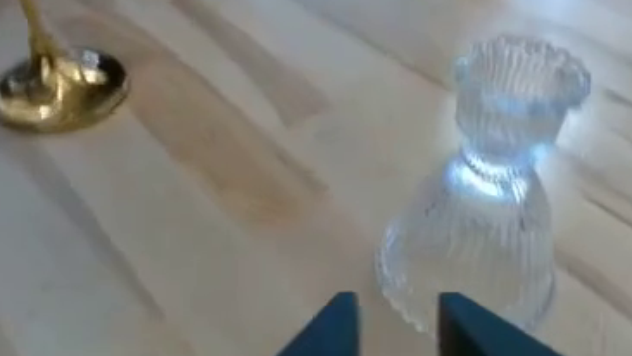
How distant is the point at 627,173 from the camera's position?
0.841 feet

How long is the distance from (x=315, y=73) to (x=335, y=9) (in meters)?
0.076

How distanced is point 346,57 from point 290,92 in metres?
0.047

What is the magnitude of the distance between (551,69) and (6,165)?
0.746ft

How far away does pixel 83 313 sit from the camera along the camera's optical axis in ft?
0.656

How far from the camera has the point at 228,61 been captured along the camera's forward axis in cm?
32.3

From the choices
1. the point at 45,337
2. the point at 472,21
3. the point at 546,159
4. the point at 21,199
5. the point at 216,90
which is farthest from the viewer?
the point at 472,21

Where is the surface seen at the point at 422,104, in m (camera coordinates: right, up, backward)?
(0.056, 0.038, -0.295)

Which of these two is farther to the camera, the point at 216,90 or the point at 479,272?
the point at 216,90

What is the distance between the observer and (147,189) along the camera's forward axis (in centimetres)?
24.7

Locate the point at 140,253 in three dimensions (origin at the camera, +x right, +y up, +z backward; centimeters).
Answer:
(-6.7, -2.9, -22.0)

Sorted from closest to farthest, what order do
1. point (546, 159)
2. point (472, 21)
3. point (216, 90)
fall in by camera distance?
point (546, 159)
point (216, 90)
point (472, 21)

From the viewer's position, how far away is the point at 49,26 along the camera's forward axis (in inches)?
13.71

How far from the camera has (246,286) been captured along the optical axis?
20.9 centimetres

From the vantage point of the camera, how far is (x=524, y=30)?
1.170 feet

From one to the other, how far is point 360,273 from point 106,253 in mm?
98

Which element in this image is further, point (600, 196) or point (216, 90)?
point (216, 90)

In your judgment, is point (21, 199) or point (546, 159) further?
point (546, 159)

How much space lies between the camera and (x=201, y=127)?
10.98 inches

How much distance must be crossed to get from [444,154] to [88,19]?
23.1cm

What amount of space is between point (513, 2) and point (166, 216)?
0.281m

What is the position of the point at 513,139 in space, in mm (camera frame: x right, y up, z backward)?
(55, 11, -154)

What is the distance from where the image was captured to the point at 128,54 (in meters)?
0.328
